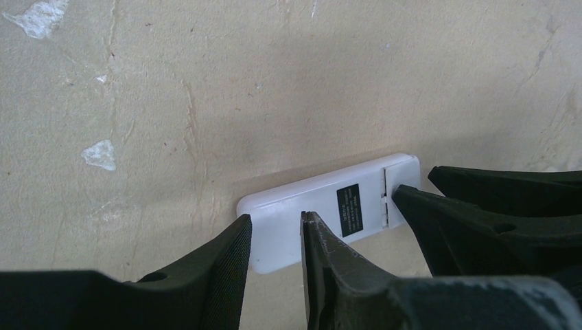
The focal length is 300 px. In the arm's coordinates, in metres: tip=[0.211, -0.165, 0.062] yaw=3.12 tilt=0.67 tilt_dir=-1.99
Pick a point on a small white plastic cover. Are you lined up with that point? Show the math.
Small white plastic cover: pixel (275, 205)
Going straight down, the gripper lands at: (262, 191)
Gap right in the picture: about 0.006 m
Gap up in the picture: about -0.008 m
Picture right, in the arm's axes = (cos(yaw), sin(yaw)) = (cos(3.12), sin(3.12)) = (-1.000, 0.022)
Picture up, in the arm's axes = (-sin(yaw), cos(yaw)) = (-0.022, -1.000)
Move = gap right * picture right + gap up * picture up = 0.006 * (-1.000, 0.022) + (-0.008) * (-0.022, -1.000) = (-0.006, 0.008) m
Target = tip + move = (0.211, -0.165) + (-0.006, 0.008) = (0.205, -0.157) m
Distance to move = sqrt((-0.006)^2 + 0.008^2) = 0.010 m
Lined up (within 0.02 m)? 0.010 < 0.02, so yes
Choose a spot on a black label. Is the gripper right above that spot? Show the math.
Black label: pixel (348, 194)
Going straight down, the gripper lands at: (262, 191)
Gap right in the picture: about 0.057 m
Gap up in the picture: about -0.005 m
Picture right, in the arm's axes = (cos(yaw), sin(yaw)) = (cos(3.12), sin(3.12)) = (-1.000, 0.022)
Picture up, in the arm's axes = (-sin(yaw), cos(yaw)) = (-0.022, -1.000)
Move = gap right * picture right + gap up * picture up = 0.057 * (-1.000, 0.022) + (-0.005) * (-0.022, -1.000) = (-0.057, 0.006) m
Target = tip + move = (0.211, -0.165) + (-0.057, 0.006) = (0.154, -0.159) m
Distance to move = sqrt((-0.057)^2 + 0.006^2) = 0.057 m
Lined up (within 0.02 m)? 0.057 >= 0.02, so no
